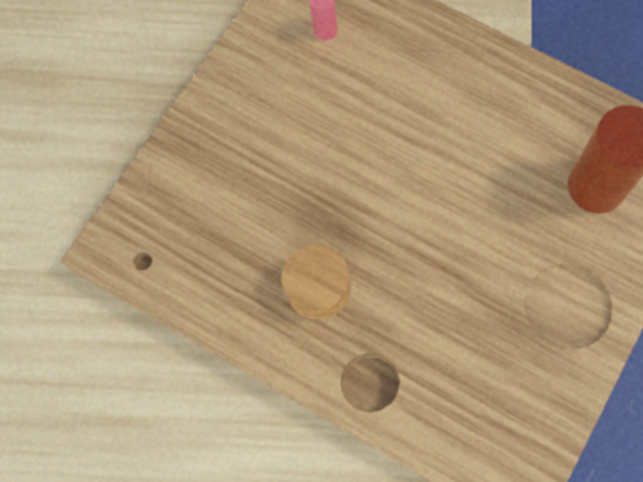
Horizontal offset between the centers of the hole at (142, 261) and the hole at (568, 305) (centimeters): 15.8
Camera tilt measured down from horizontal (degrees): 72
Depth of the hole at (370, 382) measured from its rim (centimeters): 1.0
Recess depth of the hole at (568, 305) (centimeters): 0.3
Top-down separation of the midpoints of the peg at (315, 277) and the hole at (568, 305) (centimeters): 9.2
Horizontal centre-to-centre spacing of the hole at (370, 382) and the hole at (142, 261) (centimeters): 9.6
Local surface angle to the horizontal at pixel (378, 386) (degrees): 0
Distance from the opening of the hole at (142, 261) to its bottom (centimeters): 0.6
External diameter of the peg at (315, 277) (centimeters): 2.4
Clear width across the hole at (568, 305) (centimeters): 3.2
